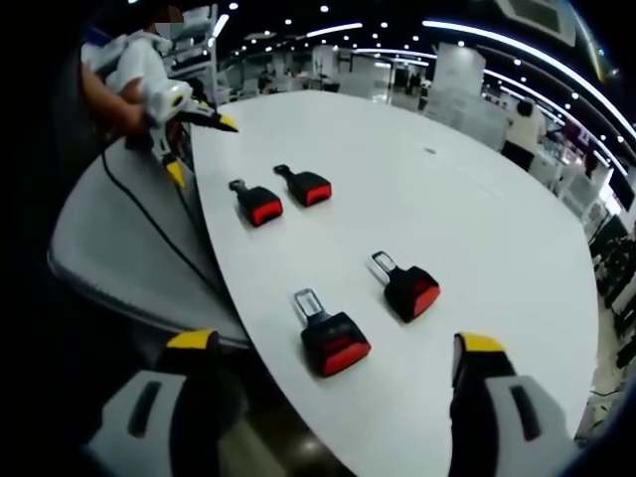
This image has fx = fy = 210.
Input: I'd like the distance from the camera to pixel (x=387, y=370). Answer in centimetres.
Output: 16.5 cm
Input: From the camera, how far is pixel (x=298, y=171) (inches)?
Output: 15.7 in
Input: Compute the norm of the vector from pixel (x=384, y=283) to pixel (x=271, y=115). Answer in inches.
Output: 34.0 in
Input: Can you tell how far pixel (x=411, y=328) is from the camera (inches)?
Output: 7.6 in
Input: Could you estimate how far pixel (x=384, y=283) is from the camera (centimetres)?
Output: 23.0 cm
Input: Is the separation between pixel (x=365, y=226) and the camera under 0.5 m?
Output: yes
